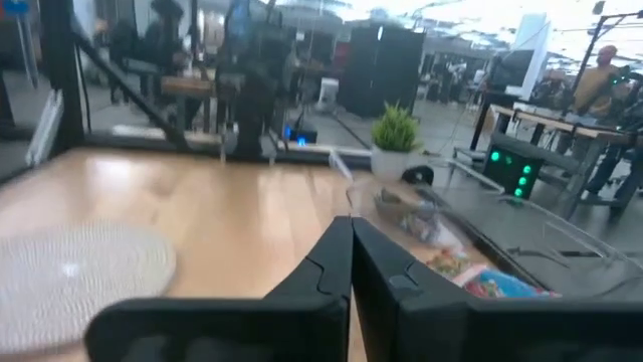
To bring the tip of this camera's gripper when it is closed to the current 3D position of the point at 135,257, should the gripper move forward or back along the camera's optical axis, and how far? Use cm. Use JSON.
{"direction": "forward", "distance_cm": 25.3}

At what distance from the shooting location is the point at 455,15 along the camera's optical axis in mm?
3845

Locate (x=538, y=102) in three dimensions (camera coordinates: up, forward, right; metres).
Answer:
(0.819, 3.378, 2.260)

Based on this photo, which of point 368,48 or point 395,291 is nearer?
point 395,291

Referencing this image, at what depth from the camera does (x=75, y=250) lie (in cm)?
35.9

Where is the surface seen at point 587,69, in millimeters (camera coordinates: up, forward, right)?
(1102, 3223, 2649)

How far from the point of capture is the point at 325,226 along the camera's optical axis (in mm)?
506

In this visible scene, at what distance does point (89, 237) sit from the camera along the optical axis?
383 millimetres

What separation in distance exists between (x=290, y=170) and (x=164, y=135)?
1.002 ft

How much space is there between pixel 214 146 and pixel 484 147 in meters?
3.553

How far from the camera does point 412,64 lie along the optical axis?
13.229 ft

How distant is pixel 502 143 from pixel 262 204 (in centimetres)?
333.0

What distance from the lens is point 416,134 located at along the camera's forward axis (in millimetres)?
724

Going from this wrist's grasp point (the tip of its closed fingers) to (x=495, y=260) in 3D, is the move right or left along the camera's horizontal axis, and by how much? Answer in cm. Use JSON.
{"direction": "right", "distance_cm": 24.3}

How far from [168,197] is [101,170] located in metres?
0.170

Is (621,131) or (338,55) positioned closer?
(621,131)

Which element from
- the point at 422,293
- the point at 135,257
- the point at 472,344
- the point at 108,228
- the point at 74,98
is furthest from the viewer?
the point at 74,98

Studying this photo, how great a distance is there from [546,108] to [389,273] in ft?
12.851

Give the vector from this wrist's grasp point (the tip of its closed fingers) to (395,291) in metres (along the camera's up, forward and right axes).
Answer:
(-0.003, -0.046, 0.004)

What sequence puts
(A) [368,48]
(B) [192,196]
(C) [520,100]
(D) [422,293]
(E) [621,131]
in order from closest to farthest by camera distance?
(D) [422,293] → (B) [192,196] → (E) [621,131] → (C) [520,100] → (A) [368,48]

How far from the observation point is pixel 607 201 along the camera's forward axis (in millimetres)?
2962

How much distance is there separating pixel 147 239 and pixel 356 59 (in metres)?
4.065

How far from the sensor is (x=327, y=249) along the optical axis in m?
0.078

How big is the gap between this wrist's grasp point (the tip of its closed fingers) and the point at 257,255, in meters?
0.324

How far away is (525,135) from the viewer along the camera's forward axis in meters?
3.173

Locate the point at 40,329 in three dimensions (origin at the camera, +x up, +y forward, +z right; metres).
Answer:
(-0.120, 0.263, -0.227)

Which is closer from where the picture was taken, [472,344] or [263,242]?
[472,344]
